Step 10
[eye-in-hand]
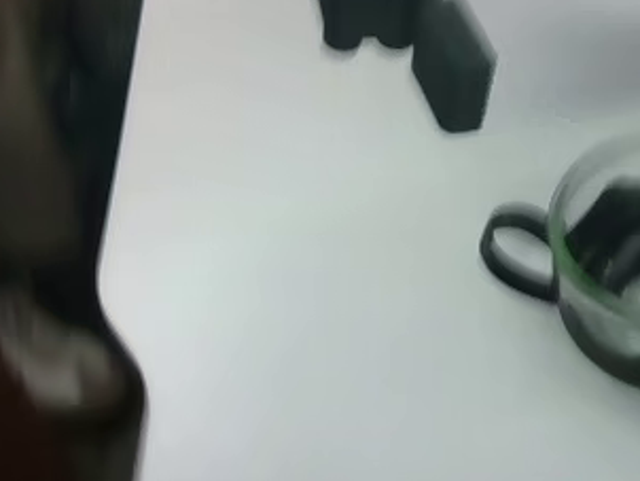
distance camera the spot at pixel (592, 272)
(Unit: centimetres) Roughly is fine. About 39 cm.
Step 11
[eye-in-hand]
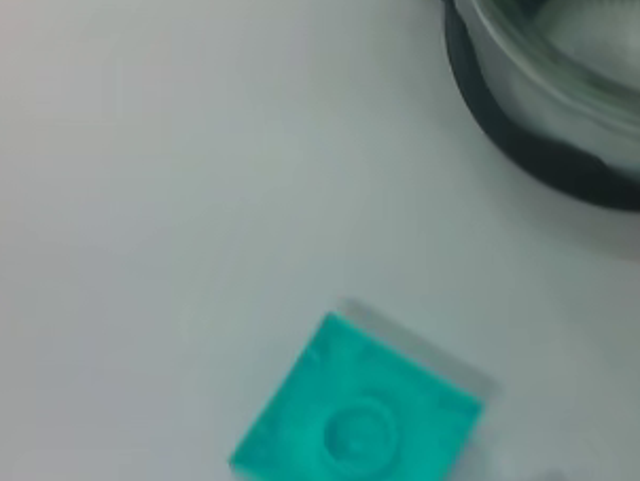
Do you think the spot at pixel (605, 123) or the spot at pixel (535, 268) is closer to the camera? The spot at pixel (605, 123).
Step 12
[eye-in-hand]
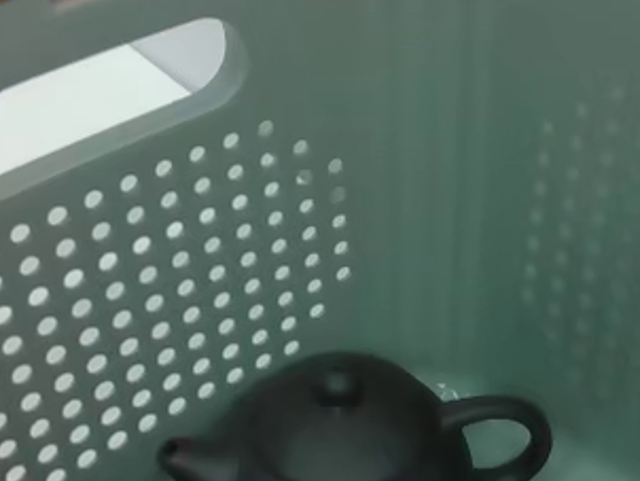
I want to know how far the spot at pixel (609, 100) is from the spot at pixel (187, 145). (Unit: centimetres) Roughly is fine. About 11 cm.
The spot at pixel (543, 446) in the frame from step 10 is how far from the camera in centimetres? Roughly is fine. About 37 cm.
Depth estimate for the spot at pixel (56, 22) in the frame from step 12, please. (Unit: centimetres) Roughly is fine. About 30 cm.
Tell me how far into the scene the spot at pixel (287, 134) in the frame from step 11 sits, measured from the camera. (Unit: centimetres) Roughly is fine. About 25 cm.
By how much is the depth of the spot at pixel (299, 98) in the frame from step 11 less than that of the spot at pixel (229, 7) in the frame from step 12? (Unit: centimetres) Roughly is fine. 7 cm.
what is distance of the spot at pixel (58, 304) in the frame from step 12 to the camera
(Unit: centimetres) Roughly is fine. About 35 cm.
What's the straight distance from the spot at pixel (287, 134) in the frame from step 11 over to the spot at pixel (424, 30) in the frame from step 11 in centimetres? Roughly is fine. About 4 cm.
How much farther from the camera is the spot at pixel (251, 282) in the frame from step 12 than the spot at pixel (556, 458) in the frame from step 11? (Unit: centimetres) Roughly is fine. 16 cm.
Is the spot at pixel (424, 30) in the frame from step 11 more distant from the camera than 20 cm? Yep.
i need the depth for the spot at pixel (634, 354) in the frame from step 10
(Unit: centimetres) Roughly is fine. About 35 cm.
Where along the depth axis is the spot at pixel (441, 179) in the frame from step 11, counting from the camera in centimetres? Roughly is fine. About 24 cm.
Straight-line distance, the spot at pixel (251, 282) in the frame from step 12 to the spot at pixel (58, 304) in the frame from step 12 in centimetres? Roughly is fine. About 6 cm.
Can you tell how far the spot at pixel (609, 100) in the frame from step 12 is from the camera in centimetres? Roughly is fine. About 34 cm.
